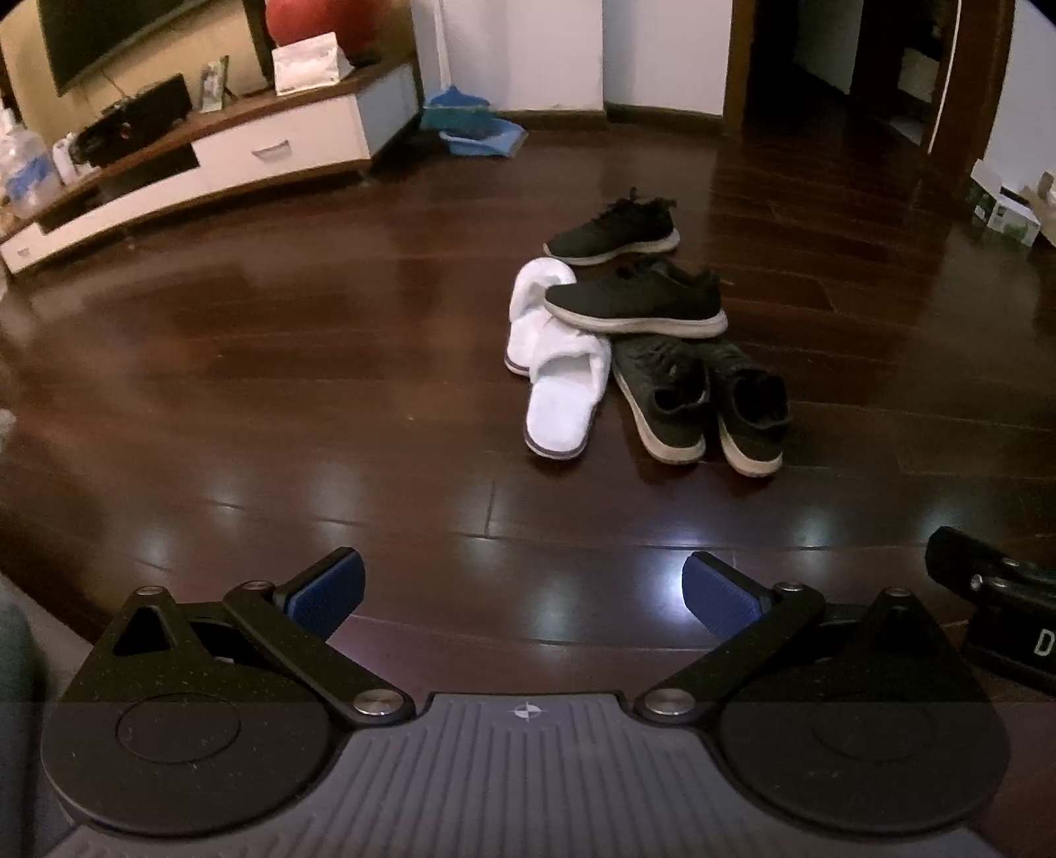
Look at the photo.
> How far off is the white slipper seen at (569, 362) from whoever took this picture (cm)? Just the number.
65
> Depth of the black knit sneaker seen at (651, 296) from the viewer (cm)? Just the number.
61
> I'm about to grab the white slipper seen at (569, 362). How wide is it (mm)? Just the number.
90
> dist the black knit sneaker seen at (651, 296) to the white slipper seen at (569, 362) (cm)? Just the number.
14
